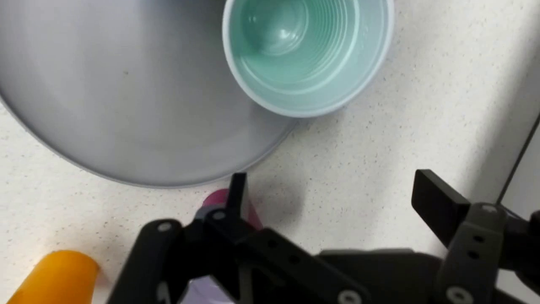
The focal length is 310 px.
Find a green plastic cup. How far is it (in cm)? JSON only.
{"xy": [308, 76], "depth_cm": 22.0}
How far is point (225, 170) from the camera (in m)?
0.310
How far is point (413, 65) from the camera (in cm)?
32.0
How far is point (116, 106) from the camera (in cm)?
26.8
